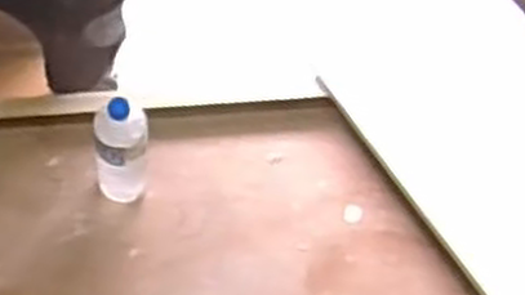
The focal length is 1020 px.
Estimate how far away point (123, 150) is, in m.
1.524
